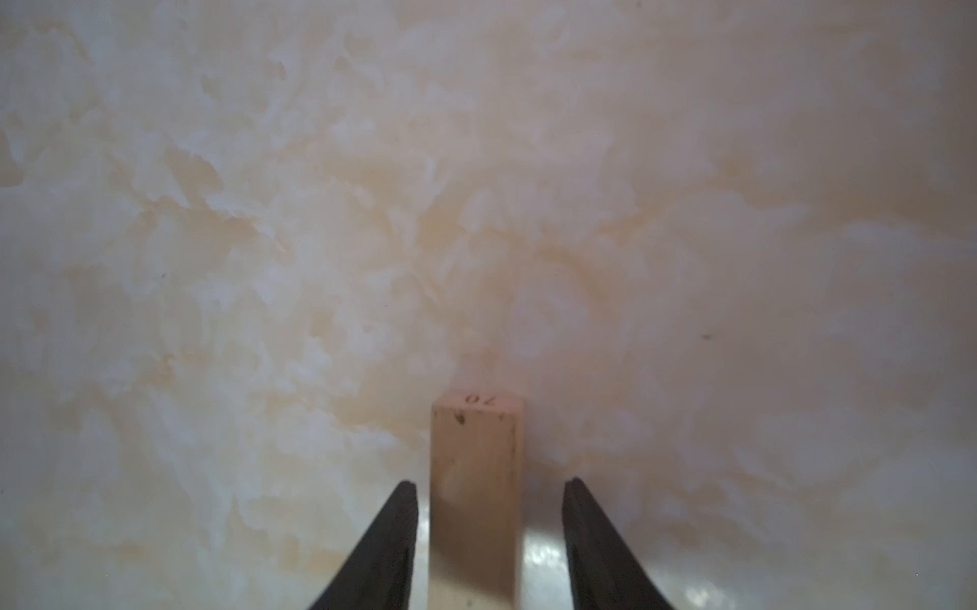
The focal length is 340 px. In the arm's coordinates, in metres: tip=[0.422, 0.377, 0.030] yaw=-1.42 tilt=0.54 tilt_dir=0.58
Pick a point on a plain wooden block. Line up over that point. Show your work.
Plain wooden block: at (476, 420)
Spot straight below the gripper: (486, 500)
Error right in the image ≈ -0.002 m
Error up in the image ≈ 0.023 m
Image right, in the arm's axes = (cos(yaw), sin(yaw)) = (cos(-1.42), sin(-1.42)) = (0.150, -0.989)
Image up, in the arm's axes = (-sin(yaw), cos(yaw)) = (0.989, 0.150)
Move = error right · image right + error up · image up = -0.002 · (0.150, -0.989) + 0.023 · (0.989, 0.150) = (0.022, 0.005) m
Goal = tip + move = (0.422, 0.377) + (0.022, 0.005) = (0.444, 0.382) m
Distance to move = √(0.022² + 0.005²) = 0.023 m
Lined up to begin with (within 0.02 m)? 0.023 ≥ 0.02, so no
